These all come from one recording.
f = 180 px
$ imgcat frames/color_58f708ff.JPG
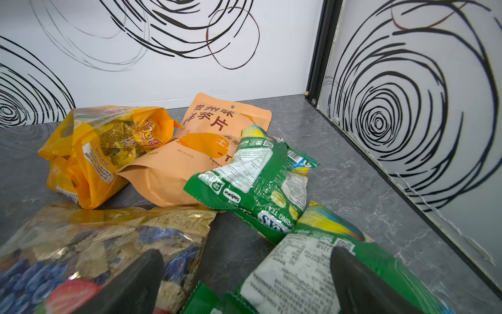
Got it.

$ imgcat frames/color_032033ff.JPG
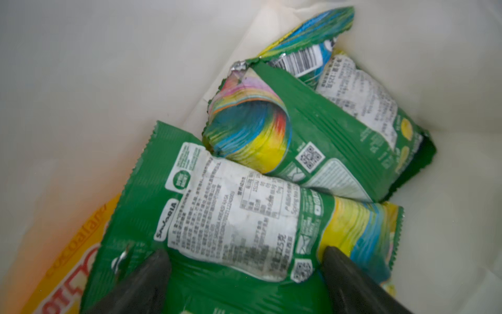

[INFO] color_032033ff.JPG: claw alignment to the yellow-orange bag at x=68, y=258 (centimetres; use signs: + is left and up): [10.6, -1.1]
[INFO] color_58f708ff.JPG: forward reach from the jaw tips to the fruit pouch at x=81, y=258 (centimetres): 2.7
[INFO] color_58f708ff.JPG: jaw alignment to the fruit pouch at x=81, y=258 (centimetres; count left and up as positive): [12.5, -3.9]
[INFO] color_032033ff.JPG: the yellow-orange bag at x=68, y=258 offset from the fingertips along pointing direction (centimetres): 0.8
